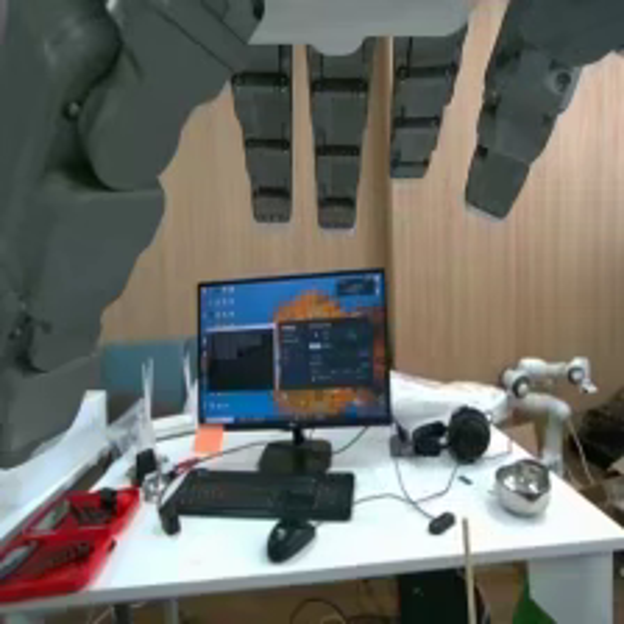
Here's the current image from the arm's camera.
Question: Standing equally far from each, which of the monitor or the metal bowl @ (x=522, y=488) would call for the shorter focal length to fill the shot?
A: the metal bowl
B: the monitor
Answer: B

Question: If each had a box made to fit it snugly and you swapped their boxes, which would rattle around loosely, the metal bowl @ (x=522, y=488) or the monitor?
A: the monitor
B: the metal bowl
Answer: B

Question: Should a planner that only sees the right half of the picture be able to grasp the keyboard @ (x=201, y=491)?
A: no
B: yes
Answer: A

